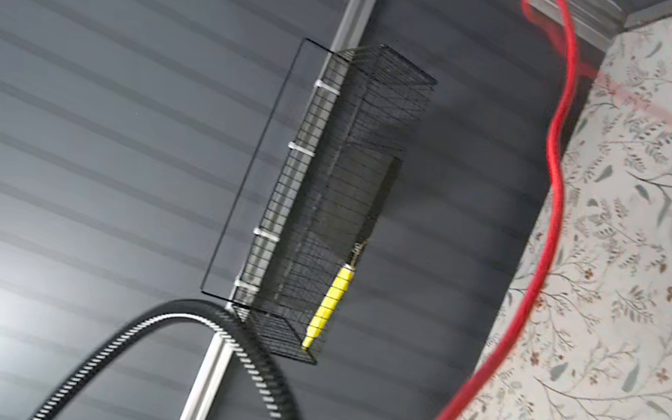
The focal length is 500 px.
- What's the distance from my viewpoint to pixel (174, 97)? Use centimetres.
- Its depth is about 71.4 centimetres.
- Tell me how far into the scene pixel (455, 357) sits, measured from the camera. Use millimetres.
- The camera is 816 millimetres from pixel (455, 357).
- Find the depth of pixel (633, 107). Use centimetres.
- Its depth is about 64.7 centimetres.
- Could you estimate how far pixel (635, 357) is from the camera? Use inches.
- That's 19.4 inches.
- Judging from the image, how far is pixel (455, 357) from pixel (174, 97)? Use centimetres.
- 56.7 centimetres
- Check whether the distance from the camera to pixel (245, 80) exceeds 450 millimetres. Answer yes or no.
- yes
